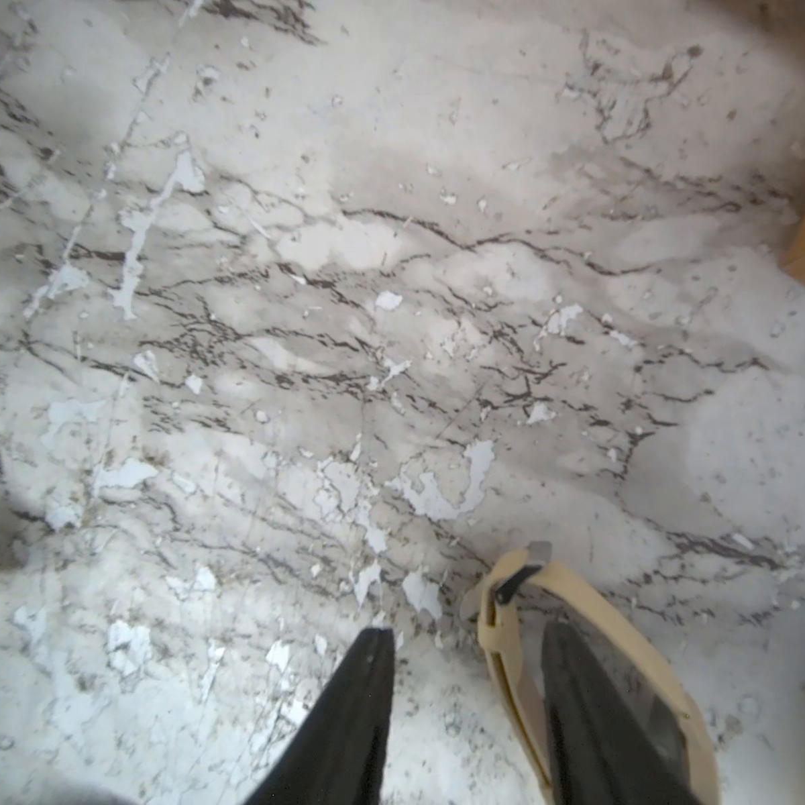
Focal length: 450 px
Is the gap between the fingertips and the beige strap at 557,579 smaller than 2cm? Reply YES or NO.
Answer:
NO
